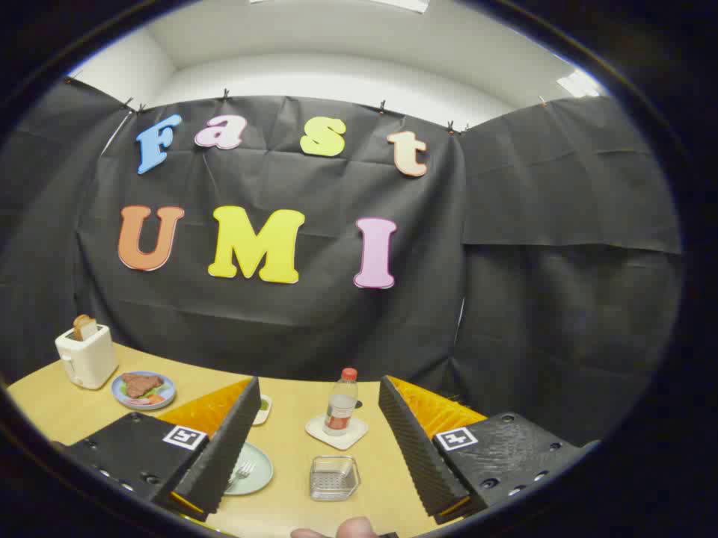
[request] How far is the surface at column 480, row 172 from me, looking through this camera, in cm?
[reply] 90
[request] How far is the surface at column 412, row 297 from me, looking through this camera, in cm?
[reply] 93
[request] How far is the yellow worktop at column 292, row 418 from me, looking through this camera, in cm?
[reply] 48
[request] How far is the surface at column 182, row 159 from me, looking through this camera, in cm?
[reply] 64
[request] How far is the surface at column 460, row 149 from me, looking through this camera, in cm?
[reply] 98
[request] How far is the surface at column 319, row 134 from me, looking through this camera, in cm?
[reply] 83
